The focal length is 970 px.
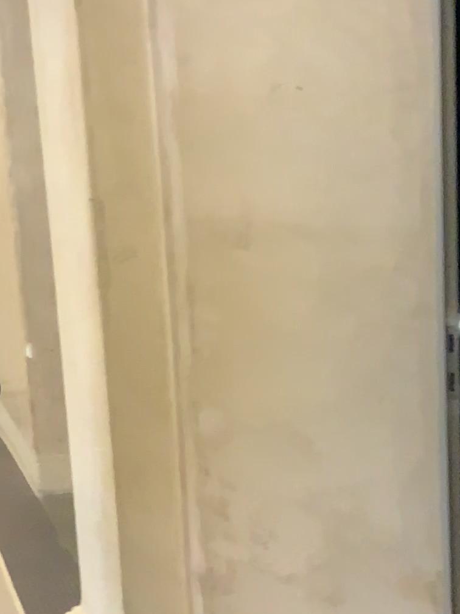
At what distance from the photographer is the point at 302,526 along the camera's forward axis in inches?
94.6

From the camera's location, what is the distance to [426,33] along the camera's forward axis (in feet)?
7.38

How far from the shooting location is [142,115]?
2297mm

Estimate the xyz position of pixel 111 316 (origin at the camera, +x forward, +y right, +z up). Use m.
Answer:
(2.35, -0.28, -0.02)

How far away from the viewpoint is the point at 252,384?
235cm

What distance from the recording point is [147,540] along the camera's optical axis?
7.96 ft

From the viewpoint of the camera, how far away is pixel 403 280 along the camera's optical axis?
2329 mm

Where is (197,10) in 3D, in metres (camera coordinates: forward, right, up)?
(2.22, -0.07, 0.67)

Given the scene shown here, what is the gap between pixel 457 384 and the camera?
2.40 meters

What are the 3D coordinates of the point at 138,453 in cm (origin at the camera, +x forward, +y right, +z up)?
(242, -23, -36)

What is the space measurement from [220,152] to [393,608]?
1231mm

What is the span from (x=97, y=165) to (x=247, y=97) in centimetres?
38

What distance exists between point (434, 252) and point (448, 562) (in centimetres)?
80

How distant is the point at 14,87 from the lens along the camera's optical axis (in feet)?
14.9

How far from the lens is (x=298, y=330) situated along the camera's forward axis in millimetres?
2334
